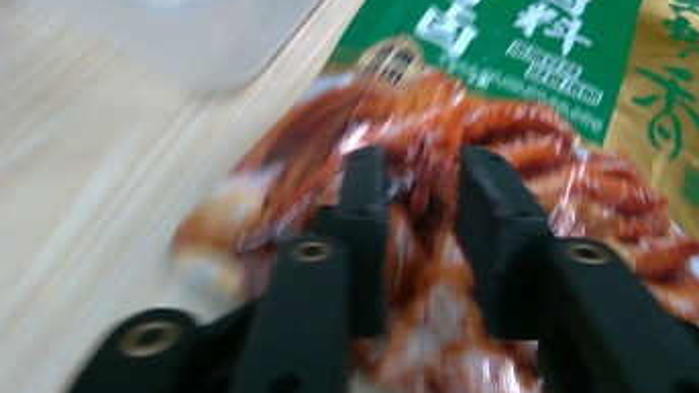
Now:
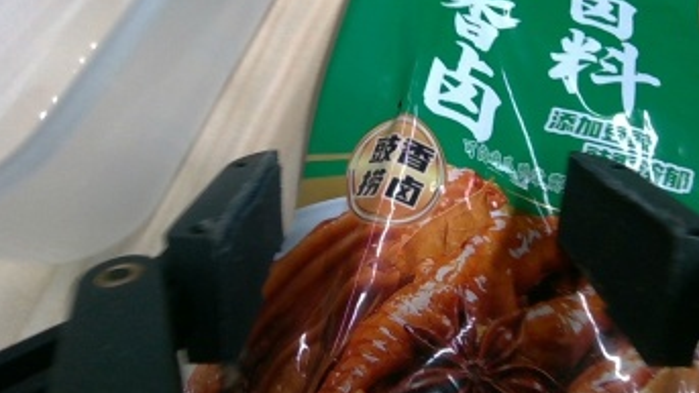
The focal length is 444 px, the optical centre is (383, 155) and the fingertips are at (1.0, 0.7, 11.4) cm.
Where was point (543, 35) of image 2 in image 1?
[516, 2]
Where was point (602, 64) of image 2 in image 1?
[554, 25]
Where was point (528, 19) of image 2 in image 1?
out of view
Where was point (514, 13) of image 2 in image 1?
out of view
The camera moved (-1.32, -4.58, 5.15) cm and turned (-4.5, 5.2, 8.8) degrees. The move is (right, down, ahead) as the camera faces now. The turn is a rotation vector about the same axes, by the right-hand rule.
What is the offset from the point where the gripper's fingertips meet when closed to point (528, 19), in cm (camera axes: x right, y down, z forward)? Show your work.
In image 1: out of view, so can't triangulate
Depth ≈ 12.7 cm
Right of the camera = (x − centre x) × depth / focal length = (528 − 383) × 12.7 / 444 = 4.1 cm
Down from the camera = (y − centre y) × depth / focal length = (19 − 155) × 12.7 / 444 = -3.9 cm
Offset = (right, down, depth) − fingertips = (4.1, -3.9, 12.7) − (1.0, 0.7, 11.4) = (3.1, -4.6, 1.3) cm
Between the fingers? no
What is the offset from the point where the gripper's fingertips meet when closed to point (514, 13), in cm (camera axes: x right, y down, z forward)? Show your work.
In image 1: out of view, so can't triangulate
Depth ≈ 12.8 cm
Right of the camera = (x − centre x) × depth / focal length = (514 − 383) × 12.8 / 444 = 3.8 cm
Down from the camera = (y − centre y) × depth / focal length = (13 − 155) × 12.8 / 444 = -4.1 cm
Offset = (right, down, depth) − fingertips = (3.8, -4.1, 12.8) − (1.0, 0.7, 11.4) = (2.8, -4.8, 1.4) cm
Between the fingers? no
